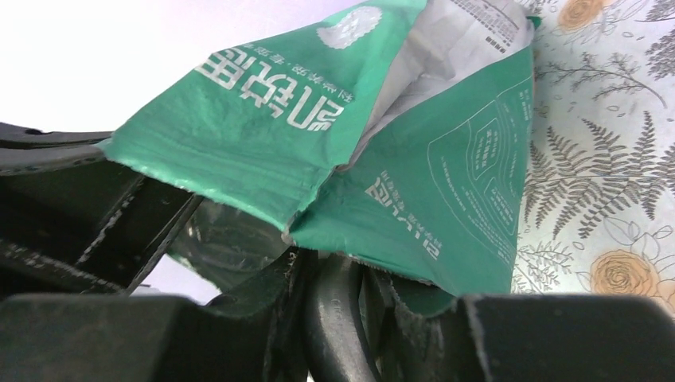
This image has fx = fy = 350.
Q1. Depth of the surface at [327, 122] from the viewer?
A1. 0.123 m

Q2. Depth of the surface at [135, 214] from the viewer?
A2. 0.145 m

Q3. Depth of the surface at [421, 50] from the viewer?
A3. 0.177 m

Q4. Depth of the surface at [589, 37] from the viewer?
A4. 0.295 m

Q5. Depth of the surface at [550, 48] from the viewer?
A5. 0.328 m

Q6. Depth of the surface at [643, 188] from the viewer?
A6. 0.234 m

